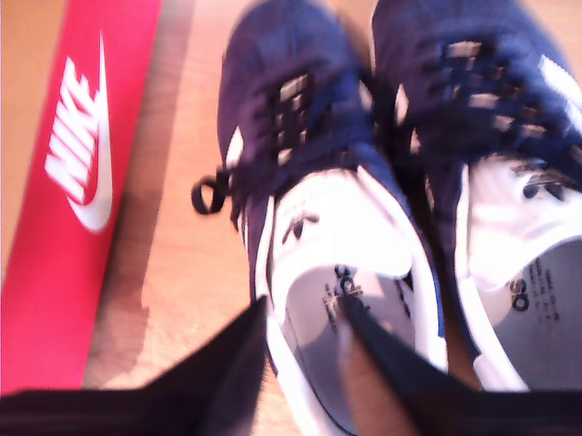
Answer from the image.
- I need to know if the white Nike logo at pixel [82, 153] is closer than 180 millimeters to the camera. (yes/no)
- No
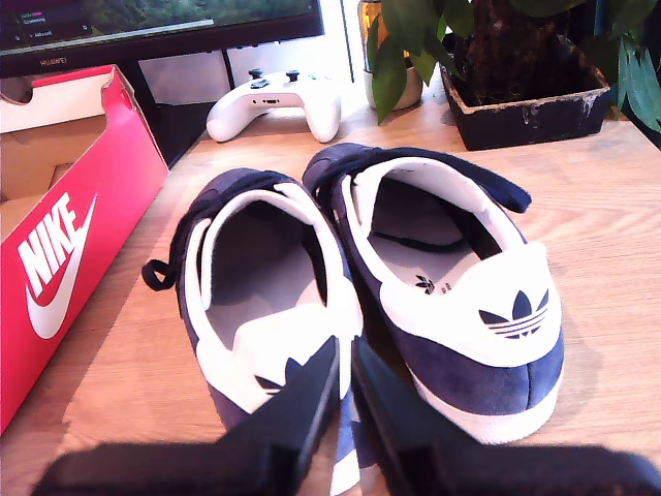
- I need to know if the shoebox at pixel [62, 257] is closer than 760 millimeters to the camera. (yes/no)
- Yes
